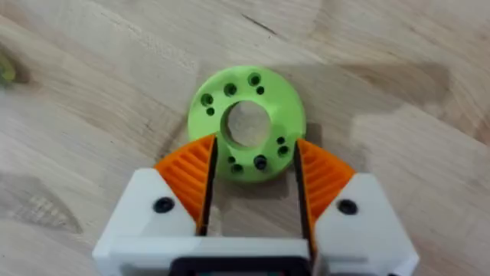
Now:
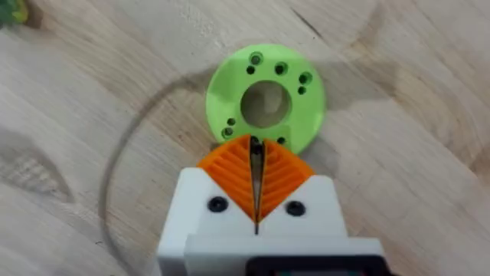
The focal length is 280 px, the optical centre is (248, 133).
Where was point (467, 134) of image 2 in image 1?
[462, 102]
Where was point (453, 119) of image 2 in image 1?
[441, 89]
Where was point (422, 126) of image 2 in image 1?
[406, 103]
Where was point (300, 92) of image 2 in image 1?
[260, 92]
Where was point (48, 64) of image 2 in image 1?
[41, 112]
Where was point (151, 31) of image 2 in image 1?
[119, 64]
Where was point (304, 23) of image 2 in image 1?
[257, 25]
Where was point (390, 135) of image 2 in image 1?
[373, 118]
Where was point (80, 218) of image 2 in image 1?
[91, 246]
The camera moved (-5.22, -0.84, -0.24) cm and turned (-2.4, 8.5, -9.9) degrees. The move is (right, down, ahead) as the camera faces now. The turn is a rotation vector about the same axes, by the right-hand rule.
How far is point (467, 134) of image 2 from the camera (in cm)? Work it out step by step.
Match in image 1: (462, 102)
Lens distortion: small
Without the rotation = (462, 102) rotated by (2.4, -8.5, 9.9) degrees = (406, 124)
Disparity in x = 406 - 467 = -61 px
Pixels from centre = 406 - 248 = 158 px
Depth = (focal length * move right - pixels from centre * move ahead) / disparity = (280 * (-5.22) - 158 * (-0.24)) / (-61) = (-1461.6 - (-37.92)) / (-61) = -1423.68 / (-61) = 23.3 cm
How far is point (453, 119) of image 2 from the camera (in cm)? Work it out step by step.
Match in image 1: (441, 89)
Lens distortion: small
Without the rotation = (441, 89) rotated by (2.4, -8.5, 9.9) degrees = (391, 109)
Disparity in x = 391 - 453 = -62 px
Pixels from centre = 391 - 248 = 143 px
Depth = (focal length * move right - pixels from centre * move ahead) / disparity = (280 * (-5.22) - 143 * (-0.24)) / (-62) = (-1461.6 - (-34.32)) / (-62) = -1427.28 / (-62) = 23.0 cm
